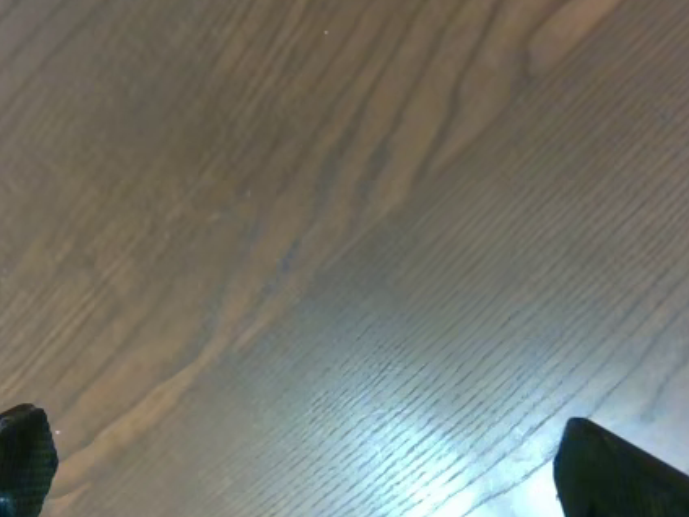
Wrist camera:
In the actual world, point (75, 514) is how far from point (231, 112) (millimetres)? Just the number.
286
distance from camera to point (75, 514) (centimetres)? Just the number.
33.9
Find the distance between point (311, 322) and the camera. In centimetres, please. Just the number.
30.2
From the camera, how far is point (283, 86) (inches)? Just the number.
11.1
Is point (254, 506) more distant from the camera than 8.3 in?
yep
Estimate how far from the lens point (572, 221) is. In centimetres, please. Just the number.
28.1
